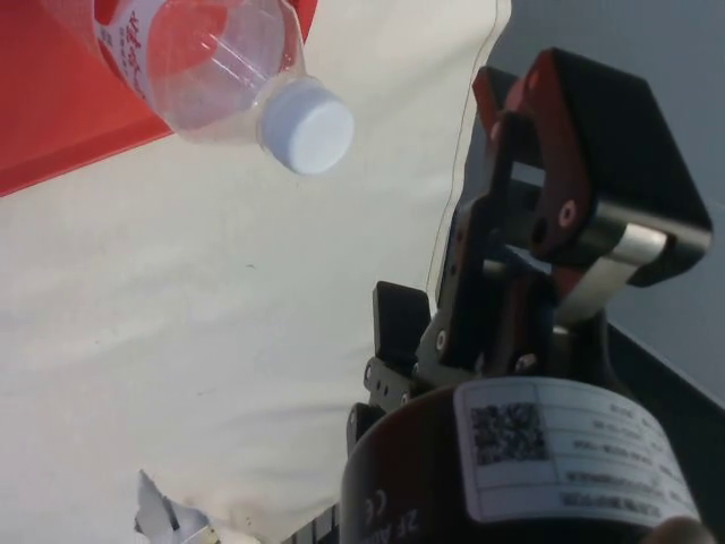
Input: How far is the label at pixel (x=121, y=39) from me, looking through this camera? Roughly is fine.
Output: Somewhere near 28cm.
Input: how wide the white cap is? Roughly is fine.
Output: Probably around 3cm.
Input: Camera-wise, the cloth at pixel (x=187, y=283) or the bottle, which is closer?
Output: Should be the bottle.
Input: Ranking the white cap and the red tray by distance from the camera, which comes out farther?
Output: The red tray.
